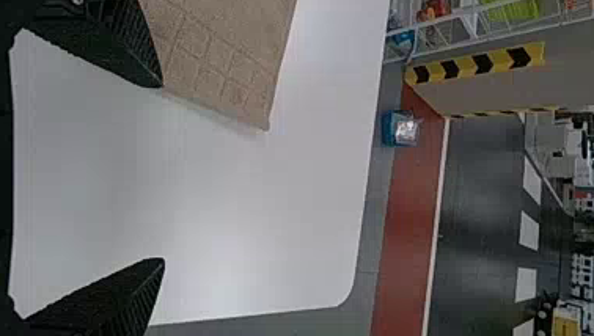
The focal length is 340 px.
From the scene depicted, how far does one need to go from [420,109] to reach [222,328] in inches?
81.05

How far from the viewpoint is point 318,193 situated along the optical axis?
0.432 meters

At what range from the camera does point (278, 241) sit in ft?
1.256

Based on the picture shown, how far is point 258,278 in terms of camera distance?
361 millimetres

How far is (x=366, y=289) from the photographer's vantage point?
2.040 meters

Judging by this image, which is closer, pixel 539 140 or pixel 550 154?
pixel 539 140

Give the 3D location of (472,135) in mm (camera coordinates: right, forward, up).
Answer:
(1838, 3553, 338)

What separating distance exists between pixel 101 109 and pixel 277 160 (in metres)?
0.182

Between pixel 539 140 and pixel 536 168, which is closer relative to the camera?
pixel 539 140

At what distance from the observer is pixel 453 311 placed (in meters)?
3.182

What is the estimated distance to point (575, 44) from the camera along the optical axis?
1739 mm

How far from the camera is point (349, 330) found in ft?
6.249

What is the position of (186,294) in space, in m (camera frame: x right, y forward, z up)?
(-0.098, 0.300, -0.112)

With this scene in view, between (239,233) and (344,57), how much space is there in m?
0.282

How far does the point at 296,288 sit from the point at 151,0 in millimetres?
328

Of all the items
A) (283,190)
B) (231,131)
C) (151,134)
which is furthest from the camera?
(283,190)

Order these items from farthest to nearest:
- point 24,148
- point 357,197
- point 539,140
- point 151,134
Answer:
point 539,140, point 357,197, point 151,134, point 24,148

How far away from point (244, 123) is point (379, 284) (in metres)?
2.048

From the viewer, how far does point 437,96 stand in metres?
2.513

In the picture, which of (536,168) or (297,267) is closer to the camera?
(297,267)

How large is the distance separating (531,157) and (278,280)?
7121 millimetres

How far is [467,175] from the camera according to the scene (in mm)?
3447

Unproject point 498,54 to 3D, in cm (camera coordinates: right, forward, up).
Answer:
(116.2, 194.7, 65.6)
